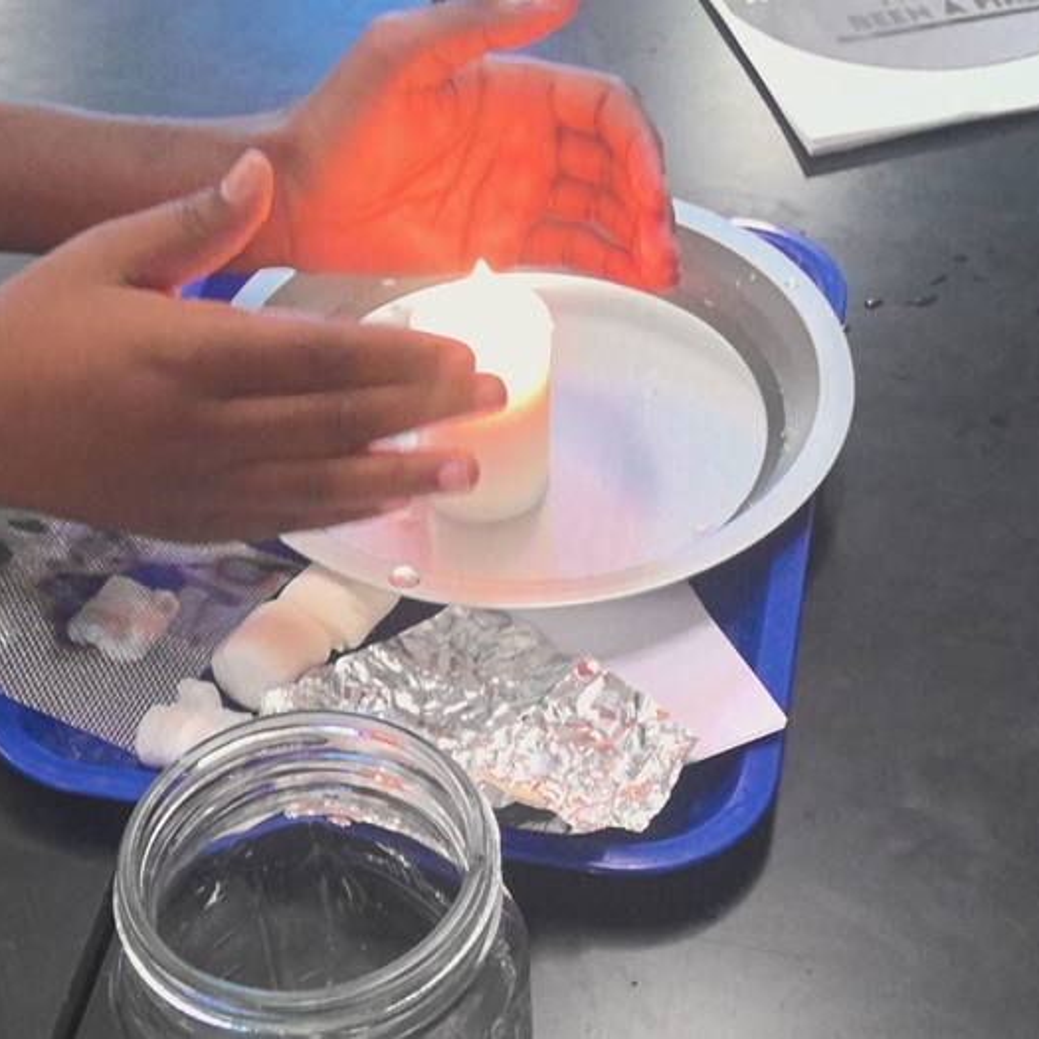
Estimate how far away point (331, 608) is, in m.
0.620
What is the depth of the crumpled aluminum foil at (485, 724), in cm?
58.1
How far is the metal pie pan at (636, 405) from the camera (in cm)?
70.8
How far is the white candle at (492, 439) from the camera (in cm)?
64.9
